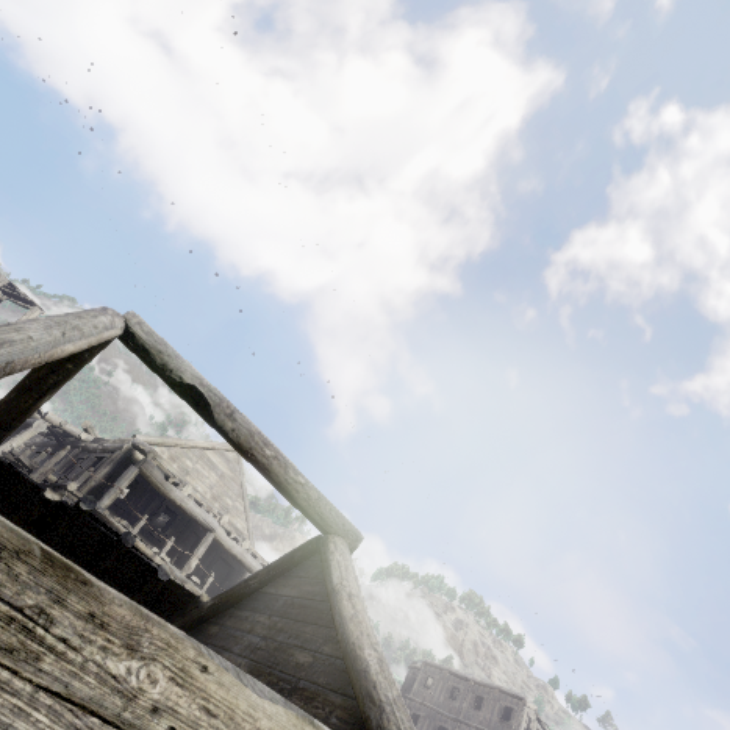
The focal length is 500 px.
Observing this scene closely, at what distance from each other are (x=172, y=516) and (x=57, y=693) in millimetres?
23775

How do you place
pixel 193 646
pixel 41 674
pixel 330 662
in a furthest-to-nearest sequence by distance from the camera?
1. pixel 330 662
2. pixel 193 646
3. pixel 41 674

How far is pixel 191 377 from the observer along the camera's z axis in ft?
25.8

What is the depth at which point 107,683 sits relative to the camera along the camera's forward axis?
8.19ft

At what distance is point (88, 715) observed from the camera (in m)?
2.43

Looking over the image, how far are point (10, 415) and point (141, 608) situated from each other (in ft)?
22.9

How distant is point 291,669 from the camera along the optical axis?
20.8 feet

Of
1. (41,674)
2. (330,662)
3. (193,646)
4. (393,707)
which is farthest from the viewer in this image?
(330,662)

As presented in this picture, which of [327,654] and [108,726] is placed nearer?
[108,726]

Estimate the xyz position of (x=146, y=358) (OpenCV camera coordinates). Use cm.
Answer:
(-317, -12, 773)

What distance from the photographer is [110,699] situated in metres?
2.49

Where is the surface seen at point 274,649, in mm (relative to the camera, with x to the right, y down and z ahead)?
(-1131, 3682, 6960)

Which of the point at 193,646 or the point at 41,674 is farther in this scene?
the point at 193,646

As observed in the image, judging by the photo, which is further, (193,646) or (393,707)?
(393,707)

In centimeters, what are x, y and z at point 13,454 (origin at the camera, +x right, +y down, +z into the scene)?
(-1255, 313, 1967)

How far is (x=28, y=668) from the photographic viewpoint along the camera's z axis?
235cm

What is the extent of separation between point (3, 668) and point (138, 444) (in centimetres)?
2085

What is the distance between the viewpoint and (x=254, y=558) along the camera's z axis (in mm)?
24748

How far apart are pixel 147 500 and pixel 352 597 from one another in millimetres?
19427

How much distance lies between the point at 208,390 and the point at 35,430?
2092 cm

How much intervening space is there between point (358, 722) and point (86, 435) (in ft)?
81.1

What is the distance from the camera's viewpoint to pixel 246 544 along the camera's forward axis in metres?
24.3

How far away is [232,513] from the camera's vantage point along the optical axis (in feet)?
87.2
